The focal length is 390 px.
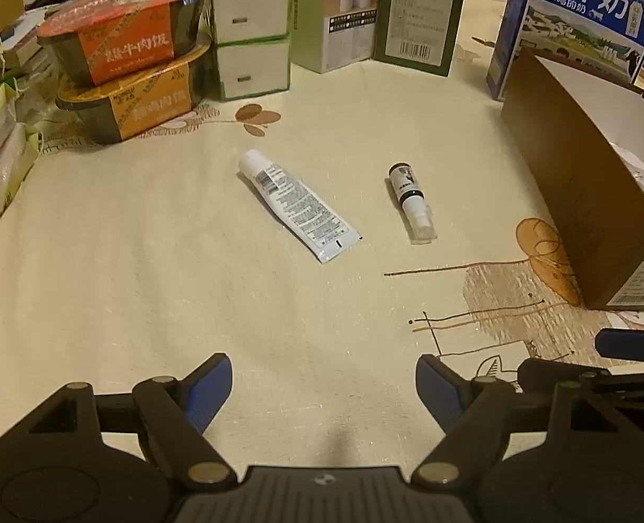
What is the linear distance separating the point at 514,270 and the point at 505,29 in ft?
1.381

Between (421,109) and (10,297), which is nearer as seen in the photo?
(10,297)

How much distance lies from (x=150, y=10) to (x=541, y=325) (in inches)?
18.89

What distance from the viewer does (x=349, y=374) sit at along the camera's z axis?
0.853ft

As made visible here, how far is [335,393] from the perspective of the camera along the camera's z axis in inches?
9.90

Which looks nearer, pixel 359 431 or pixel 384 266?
pixel 359 431

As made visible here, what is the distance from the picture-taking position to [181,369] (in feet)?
0.842

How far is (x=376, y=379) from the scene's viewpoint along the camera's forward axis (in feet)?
0.848

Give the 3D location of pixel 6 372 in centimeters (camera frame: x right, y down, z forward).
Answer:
(-25.8, 9.0, 23.5)

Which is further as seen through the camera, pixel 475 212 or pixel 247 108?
pixel 247 108

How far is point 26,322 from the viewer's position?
0.876 ft

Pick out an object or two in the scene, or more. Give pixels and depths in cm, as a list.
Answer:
- blue milk carton [582, 10]: 37.9 cm
- dark green carton [418, 10]: 50.4 cm
- pale green carton [330, 10]: 47.1 cm
- small spray bottle [412, 203]: 34.8 cm
- cream tablecloth [125, 257]: 31.7 cm
- white tube [296, 204]: 35.1 cm

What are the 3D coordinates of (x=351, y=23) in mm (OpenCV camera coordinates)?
(44, -360, 516)

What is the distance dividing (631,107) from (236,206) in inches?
24.23

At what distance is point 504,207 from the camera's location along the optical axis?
378 mm

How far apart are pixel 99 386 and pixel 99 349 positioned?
1.25 inches

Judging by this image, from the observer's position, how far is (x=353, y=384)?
25.6 centimetres

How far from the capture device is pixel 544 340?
0.917ft
